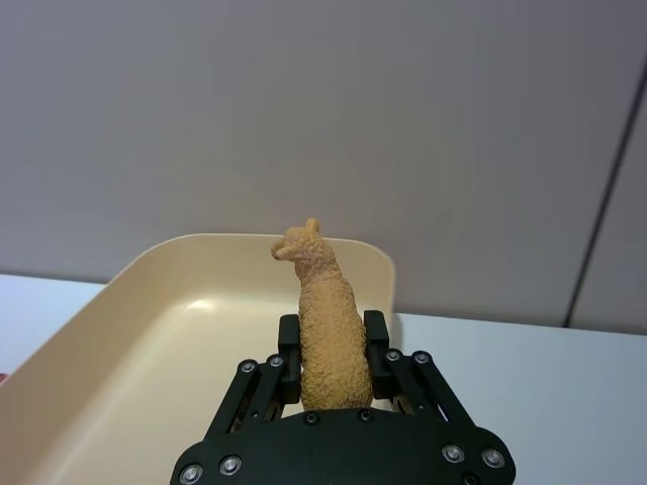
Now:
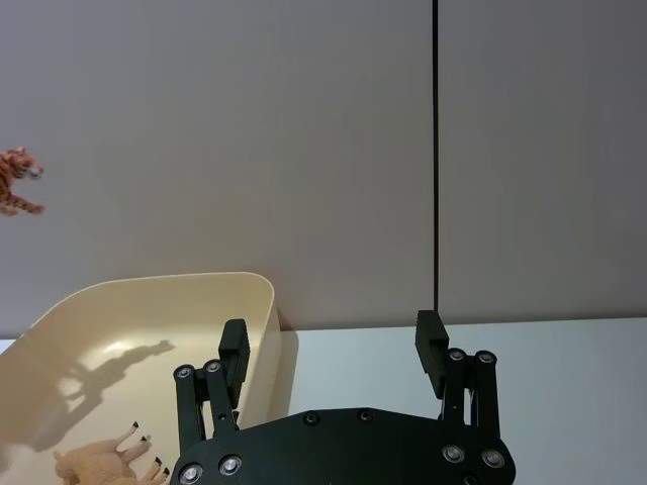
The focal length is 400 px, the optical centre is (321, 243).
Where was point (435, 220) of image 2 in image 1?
[610, 201]
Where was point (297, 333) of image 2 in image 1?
[402, 317]
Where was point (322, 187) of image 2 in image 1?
[474, 145]
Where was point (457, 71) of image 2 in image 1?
out of view
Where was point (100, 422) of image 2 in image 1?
[184, 389]
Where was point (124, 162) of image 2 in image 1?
[237, 95]
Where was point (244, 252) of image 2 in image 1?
[357, 216]
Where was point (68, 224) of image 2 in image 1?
[162, 165]
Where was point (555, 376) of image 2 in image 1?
out of view
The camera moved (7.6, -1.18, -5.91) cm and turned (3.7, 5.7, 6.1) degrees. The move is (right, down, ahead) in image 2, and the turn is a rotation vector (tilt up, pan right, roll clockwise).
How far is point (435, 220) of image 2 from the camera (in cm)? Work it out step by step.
Match in image 1: (610, 201)
Lens distortion: small
With the camera's turn undone = (610, 201) rotated by (-3.7, -5.7, -6.1) degrees = (548, 202)
Disparity in x = 548 − 435 = 113 px
Pixels from centre = 548 − 321 = 227 px
Depth = (focal length × move right − pixels from centre × move ahead) / disparity = (400 × 7.6 − 227 × (-5.91)) / 113 = (3040 − (-1341.57)) / 113 = 4381.57 / 113 = 38.8 cm
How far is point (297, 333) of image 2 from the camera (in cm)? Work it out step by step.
Match in image 1: (402, 317)
Lens distortion: small
With the camera's turn undone = (402, 317) rotated by (-3.7, -5.7, -6.1) degrees = (371, 336)
Disparity in x = 371 − 297 = 74 px
Pixels from centre = 371 − 321 = 50 px
Depth = (focal length × move right − pixels from centre × move ahead) / disparity = (400 × 7.6 − 50 × (-5.91)) / 74 = (3040 − (-295.5)) / 74 = 3335.5 / 74 = 45.1 cm
